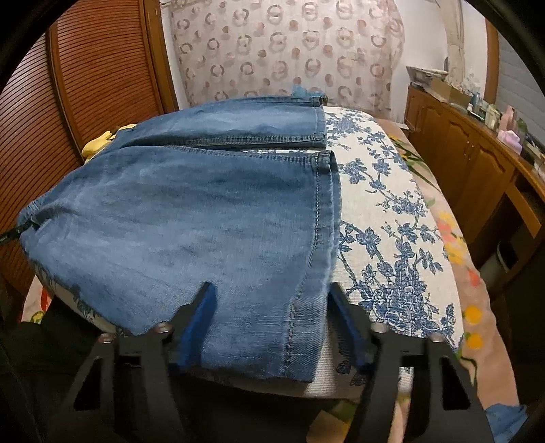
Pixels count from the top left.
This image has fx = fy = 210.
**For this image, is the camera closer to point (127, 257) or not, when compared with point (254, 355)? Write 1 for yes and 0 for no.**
0

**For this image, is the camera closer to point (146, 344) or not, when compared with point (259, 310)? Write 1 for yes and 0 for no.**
1

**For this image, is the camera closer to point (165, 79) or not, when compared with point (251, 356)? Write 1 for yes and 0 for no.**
0

